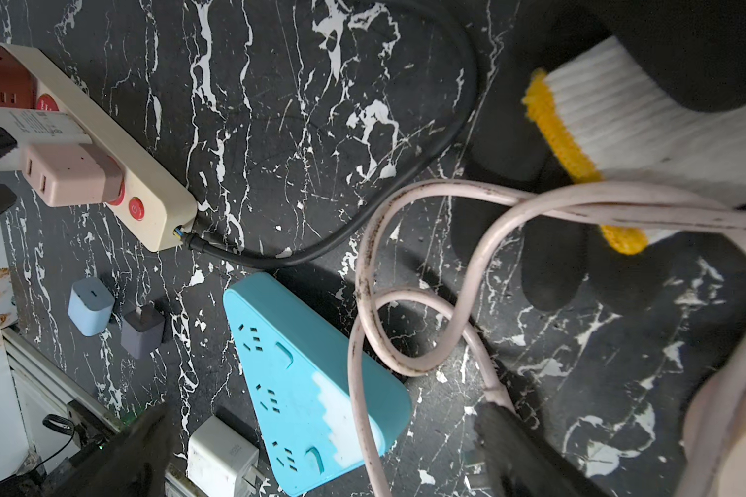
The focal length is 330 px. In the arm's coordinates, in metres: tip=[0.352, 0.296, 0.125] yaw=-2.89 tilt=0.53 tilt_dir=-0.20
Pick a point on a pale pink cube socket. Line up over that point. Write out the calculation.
Pale pink cube socket: pixel (72, 174)
Spot straight below the gripper: (417, 292)
Error right in the image ≈ -0.218 m
Error up in the image ≈ 0.055 m
Image right, in the arm's axes = (cos(yaw), sin(yaw)) = (cos(-2.89), sin(-2.89)) = (-0.969, -0.249)
Image up, in the arm's axes = (-sin(yaw), cos(yaw)) = (0.249, -0.969)
Move = error right × image right + error up × image up = -0.218 × (-0.969, -0.249) + 0.055 × (0.249, -0.969) = (0.225, 0.001) m
Goal = tip + move = (0.352, 0.296) + (0.225, 0.001) = (0.577, 0.297) m
Distance to move = √(0.225² + 0.001²) = 0.225 m
Lined up to begin with (within 0.02 m)? 0.225 ≥ 0.02, so no
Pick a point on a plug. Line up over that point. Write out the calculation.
Plug: pixel (223, 455)
Spot straight below the gripper: (417, 292)
Error right in the image ≈ -0.151 m
Error up in the image ≈ -0.168 m
Image right, in the arm's axes = (cos(yaw), sin(yaw)) = (cos(-2.89), sin(-2.89)) = (-0.969, -0.249)
Image up, in the arm's axes = (-sin(yaw), cos(yaw)) = (0.249, -0.969)
Move = error right × image right + error up × image up = -0.151 × (-0.969, -0.249) + (-0.168) × (0.249, -0.969) = (0.104, 0.200) m
Goal = tip + move = (0.352, 0.296) + (0.104, 0.200) = (0.456, 0.496) m
Distance to move = √(0.104² + 0.200²) = 0.225 m
Lined up to begin with (within 0.02 m)? 0.225 ≥ 0.02, so no
